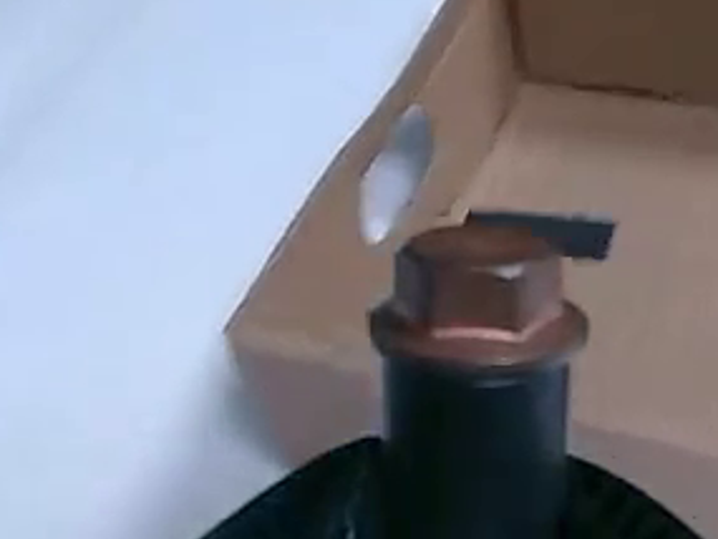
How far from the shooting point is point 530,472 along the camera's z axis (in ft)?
0.38

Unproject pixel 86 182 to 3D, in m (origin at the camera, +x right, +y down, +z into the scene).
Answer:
(-0.098, -0.031, 0.435)

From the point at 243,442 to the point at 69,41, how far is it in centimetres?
23.9

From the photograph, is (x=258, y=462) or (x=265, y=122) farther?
(x=265, y=122)

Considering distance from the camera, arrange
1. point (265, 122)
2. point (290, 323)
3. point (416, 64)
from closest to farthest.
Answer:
1. point (290, 323)
2. point (416, 64)
3. point (265, 122)

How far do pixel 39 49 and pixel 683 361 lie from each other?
0.32 meters

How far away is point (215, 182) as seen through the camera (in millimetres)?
420

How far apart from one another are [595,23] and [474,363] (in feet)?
0.97

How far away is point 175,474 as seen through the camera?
0.33m

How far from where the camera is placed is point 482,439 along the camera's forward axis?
0.11 m

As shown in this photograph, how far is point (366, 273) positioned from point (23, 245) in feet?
0.48

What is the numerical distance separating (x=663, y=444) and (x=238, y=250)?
19.5 cm

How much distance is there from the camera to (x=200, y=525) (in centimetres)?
31.8

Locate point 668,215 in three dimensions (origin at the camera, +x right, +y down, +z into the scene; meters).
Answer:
(0.099, -0.018, 0.355)

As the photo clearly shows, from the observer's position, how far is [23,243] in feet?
1.37

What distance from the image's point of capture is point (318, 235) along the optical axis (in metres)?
0.31

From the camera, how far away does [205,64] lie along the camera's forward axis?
1.553 ft

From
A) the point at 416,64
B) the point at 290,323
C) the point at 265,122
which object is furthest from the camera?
the point at 265,122

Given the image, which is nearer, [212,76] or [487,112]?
[487,112]

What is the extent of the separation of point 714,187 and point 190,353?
0.17 m

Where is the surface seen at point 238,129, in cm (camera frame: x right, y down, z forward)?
(-4.5, -5.2, 43.9)

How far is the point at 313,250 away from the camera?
0.30 meters

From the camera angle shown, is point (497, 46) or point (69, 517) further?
point (497, 46)
